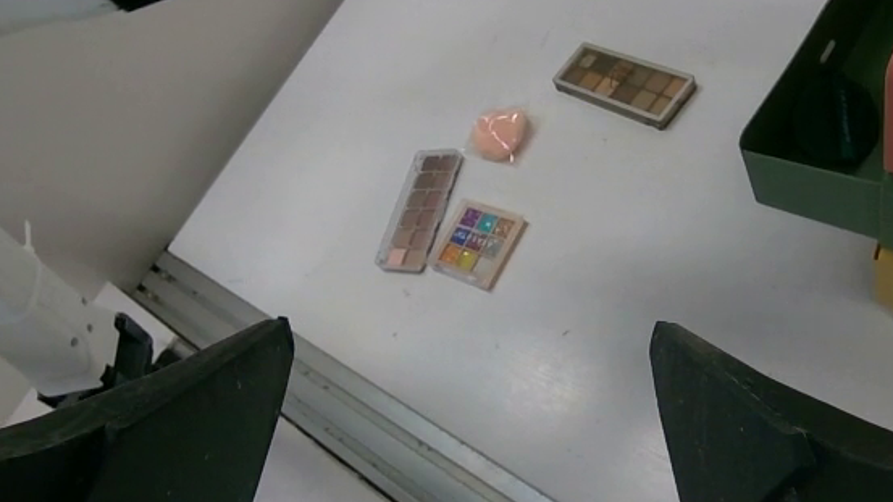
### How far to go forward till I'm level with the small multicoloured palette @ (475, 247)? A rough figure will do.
About 0.28 m

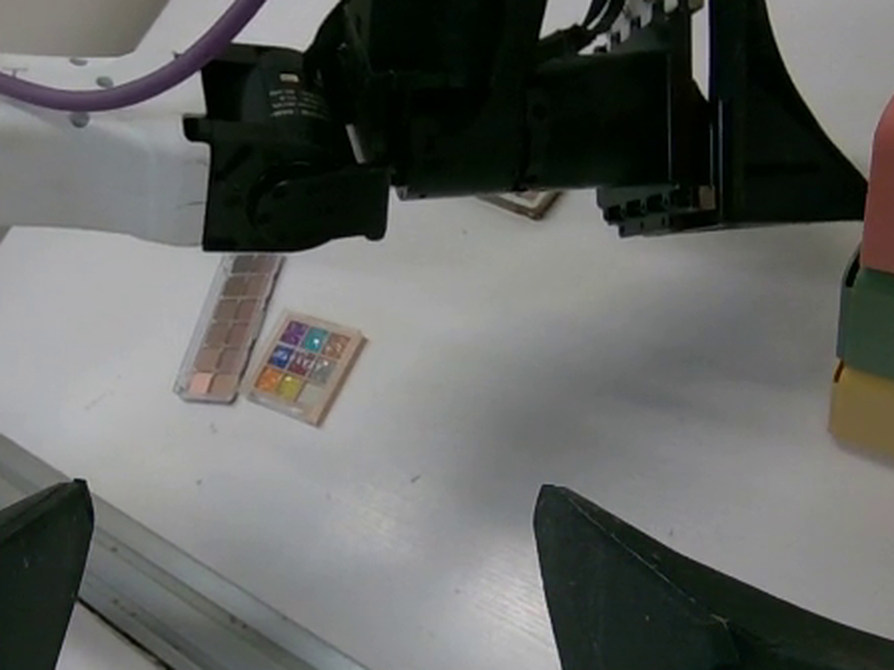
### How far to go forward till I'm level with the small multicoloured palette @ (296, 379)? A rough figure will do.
About 0.28 m

